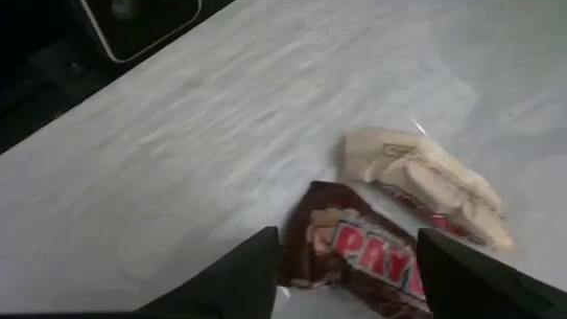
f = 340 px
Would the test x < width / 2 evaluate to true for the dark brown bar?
no
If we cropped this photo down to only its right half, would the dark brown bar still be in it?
yes
